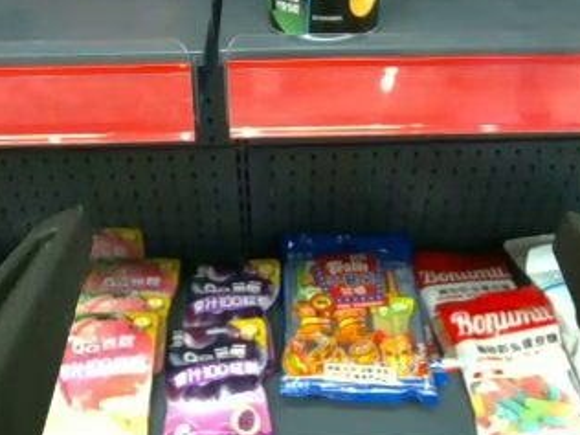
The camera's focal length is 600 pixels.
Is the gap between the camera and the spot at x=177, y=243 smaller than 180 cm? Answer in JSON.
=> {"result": true}
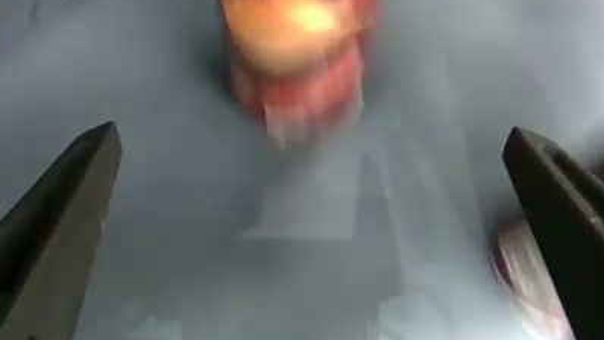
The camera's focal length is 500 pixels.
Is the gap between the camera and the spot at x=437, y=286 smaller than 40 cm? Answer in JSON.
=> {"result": true}
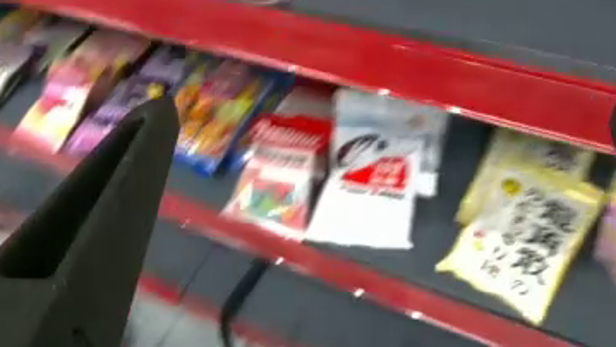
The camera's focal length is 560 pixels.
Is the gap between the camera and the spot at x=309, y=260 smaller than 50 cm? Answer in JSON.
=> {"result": false}
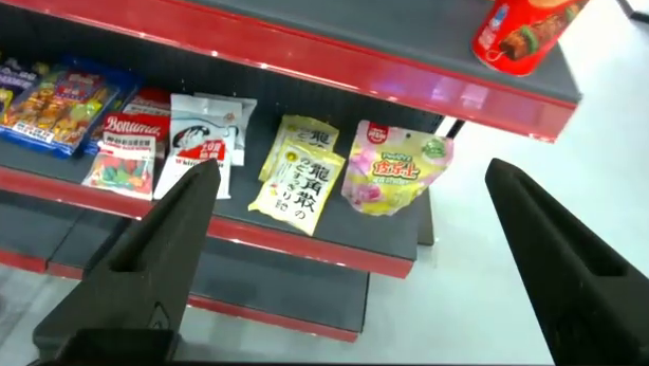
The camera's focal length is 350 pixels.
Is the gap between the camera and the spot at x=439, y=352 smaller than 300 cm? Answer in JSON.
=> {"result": true}
